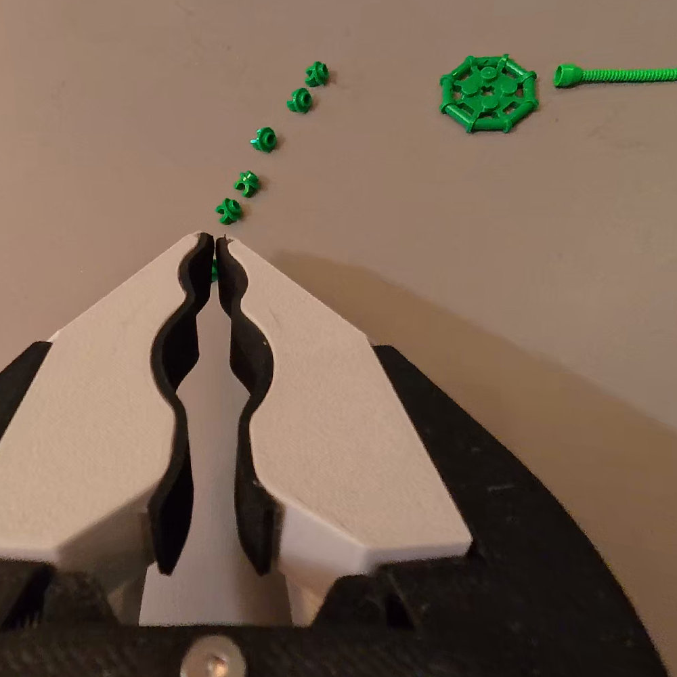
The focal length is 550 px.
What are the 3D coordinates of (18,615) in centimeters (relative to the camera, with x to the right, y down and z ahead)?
(-3.5, 3.0, 5.5)

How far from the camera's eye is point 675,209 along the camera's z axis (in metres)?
0.176

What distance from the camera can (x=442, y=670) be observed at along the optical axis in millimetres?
56

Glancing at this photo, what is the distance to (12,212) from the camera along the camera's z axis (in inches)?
6.84

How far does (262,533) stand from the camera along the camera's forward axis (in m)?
0.079

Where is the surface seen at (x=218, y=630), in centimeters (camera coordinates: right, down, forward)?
(-1.2, 2.8, 5.4)

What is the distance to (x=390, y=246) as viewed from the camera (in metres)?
0.172

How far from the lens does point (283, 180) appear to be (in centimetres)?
17.8

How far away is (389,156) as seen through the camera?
0.181m

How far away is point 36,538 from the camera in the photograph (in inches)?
2.38

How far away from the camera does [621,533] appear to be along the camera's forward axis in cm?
15.3
